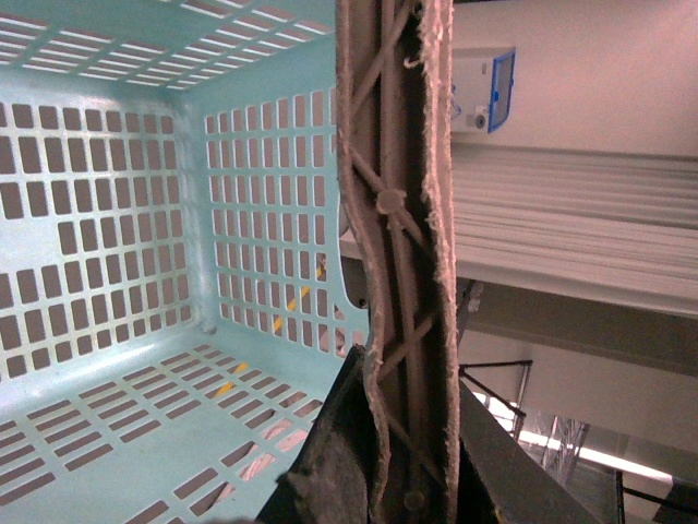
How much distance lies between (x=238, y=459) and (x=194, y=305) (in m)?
0.16

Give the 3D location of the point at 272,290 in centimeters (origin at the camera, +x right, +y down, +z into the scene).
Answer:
(-5.9, 1.9, 33.9)

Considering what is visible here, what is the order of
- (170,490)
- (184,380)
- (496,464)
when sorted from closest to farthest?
(496,464), (170,490), (184,380)

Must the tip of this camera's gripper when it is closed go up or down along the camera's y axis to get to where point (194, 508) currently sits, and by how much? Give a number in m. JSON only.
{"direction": "down", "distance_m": 0.106}

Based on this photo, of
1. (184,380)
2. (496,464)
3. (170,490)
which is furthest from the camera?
(184,380)

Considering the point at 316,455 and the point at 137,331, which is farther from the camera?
the point at 137,331

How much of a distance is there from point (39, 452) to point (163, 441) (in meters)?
0.07

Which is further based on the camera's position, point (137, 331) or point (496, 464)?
point (137, 331)

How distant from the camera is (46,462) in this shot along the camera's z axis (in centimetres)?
24.9

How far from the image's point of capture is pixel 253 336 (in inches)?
14.26

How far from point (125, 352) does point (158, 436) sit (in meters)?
0.09

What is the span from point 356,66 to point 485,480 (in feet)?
0.22

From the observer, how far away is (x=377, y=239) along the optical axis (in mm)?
76

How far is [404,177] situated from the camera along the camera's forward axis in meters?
0.07

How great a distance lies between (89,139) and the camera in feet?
0.96

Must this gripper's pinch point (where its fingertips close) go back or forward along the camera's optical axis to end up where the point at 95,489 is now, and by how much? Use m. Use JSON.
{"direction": "forward", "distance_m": 0.132}

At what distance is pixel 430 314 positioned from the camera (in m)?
0.07

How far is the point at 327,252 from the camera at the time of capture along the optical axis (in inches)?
11.76

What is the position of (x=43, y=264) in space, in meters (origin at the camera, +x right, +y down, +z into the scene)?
(-0.202, -0.001, 0.285)

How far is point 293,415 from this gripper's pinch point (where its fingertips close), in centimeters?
21.6

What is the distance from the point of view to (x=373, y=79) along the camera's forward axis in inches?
2.84

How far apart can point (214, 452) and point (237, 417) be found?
0.107ft

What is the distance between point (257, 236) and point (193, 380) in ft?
0.39

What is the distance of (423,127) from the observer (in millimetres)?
72

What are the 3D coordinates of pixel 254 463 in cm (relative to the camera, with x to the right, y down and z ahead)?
(-5.6, 11.7, 25.7)

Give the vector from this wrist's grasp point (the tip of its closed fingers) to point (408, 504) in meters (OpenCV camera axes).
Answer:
(0.001, 0.020, -0.027)
